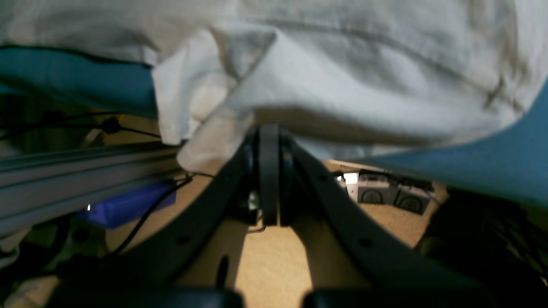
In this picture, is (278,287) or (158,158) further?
(278,287)

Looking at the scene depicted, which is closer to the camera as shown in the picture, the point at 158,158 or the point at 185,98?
the point at 185,98

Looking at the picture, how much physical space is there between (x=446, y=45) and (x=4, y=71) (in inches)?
14.83

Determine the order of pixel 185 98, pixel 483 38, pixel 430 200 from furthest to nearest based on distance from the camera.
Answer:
pixel 430 200, pixel 185 98, pixel 483 38

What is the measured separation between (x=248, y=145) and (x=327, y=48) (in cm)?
8.5

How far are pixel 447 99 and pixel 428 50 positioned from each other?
0.028m

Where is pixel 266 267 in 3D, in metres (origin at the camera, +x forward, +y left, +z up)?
(1.030, 0.029, -0.498)

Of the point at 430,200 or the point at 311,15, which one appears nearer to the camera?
the point at 311,15

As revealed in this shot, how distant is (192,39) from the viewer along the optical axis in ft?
0.532

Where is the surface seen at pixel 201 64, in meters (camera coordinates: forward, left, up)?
(0.165, 0.051, 0.063)

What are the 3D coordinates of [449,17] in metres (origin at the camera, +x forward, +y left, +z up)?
(0.122, -0.093, 0.072)

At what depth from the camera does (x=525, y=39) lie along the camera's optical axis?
0.371ft

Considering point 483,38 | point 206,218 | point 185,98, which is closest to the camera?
point 206,218

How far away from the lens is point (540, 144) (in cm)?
12.1

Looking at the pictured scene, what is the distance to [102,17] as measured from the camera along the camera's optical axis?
0.185 m

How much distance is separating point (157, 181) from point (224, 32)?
31.5cm

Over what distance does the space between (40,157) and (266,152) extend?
30.5cm

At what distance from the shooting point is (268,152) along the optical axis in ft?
0.311

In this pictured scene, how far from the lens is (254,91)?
0.147 m

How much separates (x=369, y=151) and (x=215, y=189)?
108 millimetres

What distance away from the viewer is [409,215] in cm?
91.8

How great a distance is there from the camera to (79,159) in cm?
27.9

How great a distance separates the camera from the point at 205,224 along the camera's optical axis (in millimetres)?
63
